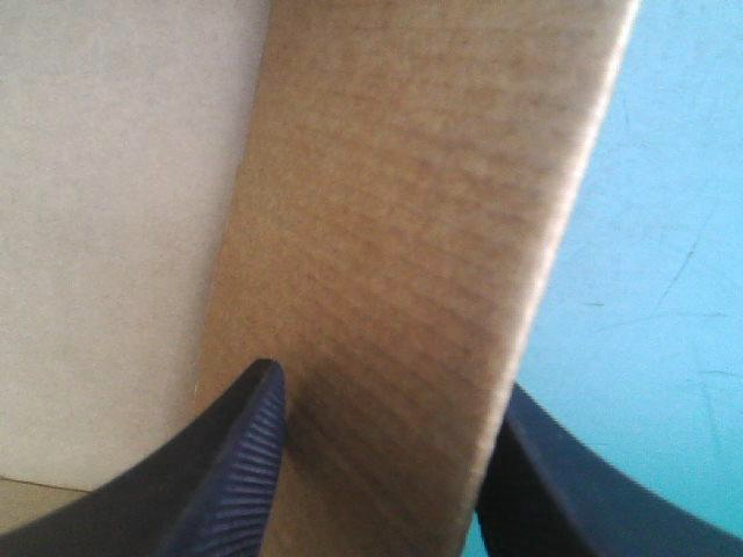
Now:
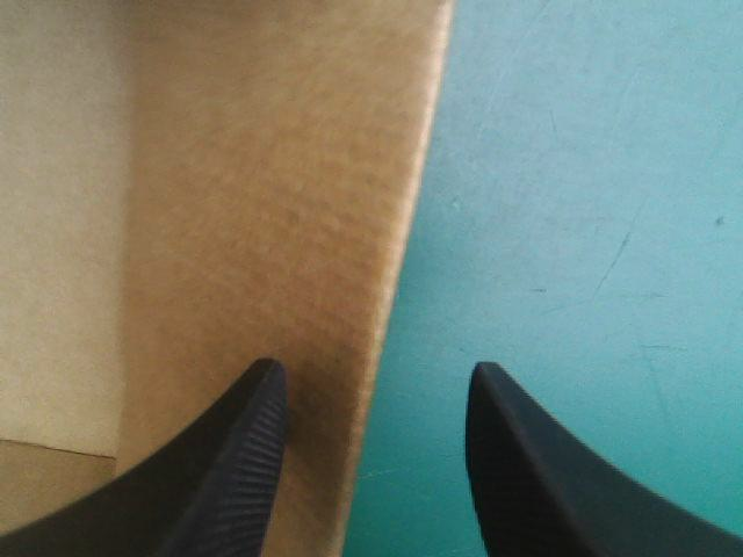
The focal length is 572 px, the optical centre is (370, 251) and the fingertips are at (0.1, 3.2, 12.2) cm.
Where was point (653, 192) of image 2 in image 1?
[724, 198]
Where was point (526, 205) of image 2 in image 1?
[590, 207]
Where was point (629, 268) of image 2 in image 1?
[693, 283]
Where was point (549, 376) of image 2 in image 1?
[599, 402]
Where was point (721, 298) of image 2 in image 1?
out of view
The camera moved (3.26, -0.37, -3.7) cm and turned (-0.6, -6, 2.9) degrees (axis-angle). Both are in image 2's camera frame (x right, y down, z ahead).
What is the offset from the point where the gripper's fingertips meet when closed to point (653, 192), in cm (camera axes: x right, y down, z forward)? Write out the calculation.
Same point in image 1: (724, 198)
Lens distortion: small
With the camera's turn undone = (724, 198) rotated by (0.6, 6, -2.9) degrees = (810, 167)
Parallax in x = 810 - 653 = 157 px
Pixels from centre = 810 - 370 = 440 px
Depth = (focal length * move right - pixels from centre * move ahead) / parallax = (572 * 3.26 - 440 * (-3.7)) / 157 = (1864.72 - (-1628)) / 157 = 3492.72 / 157 = 22.2 cm
Right of the camera = (x - centre x) * depth / focal length = (653 - 370) * 22.2 / 572 = 11.0 cm
Down from the camera = (y - centre y) * depth / focal length = (192 - 251) * 22.2 / 572 = -2.3 cm
Offset = (right, down, depth) - fingertips = (11.0, -2.3, 22.2) - (0.1, 3.2, 12.2) = (10.9, -5.5, 10.0) cm
Is that point where the fingertips would close? no
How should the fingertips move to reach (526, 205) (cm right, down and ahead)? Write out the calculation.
Same point in image 1: (590, 207)
Lens distortion: small
With the camera's turn undone = (590, 207) rotated by (0.6, 6, -2.9) degrees = (659, 186)
Parallax in x = 659 - 526 = 133 px
Pixels from centre = 659 - 370 = 289 px
Depth = (focal length * move right - pixels from centre * move ahead) / parallax = (572 * 3.26 - 289 * (-3.7)) / 133 = (1864.72 - (-1069.3)) / 133 = 2934.02 / 133 = 22.1 cm
Right of the camera = (x - centre x) * depth / focal length = (526 - 370) * 22.1 / 572 = 6.0 cm
Down from the camera = (y - centre y) * depth / focal length = (205 - 251) * 22.1 / 572 = -1.8 cm
Offset = (right, down, depth) - fingertips = (6.0, -1.8, 22.1) - (0.1, 3.2, 12.2) = (5.9, -5.0, 9.9) cm
Is that point where the fingertips would close? no
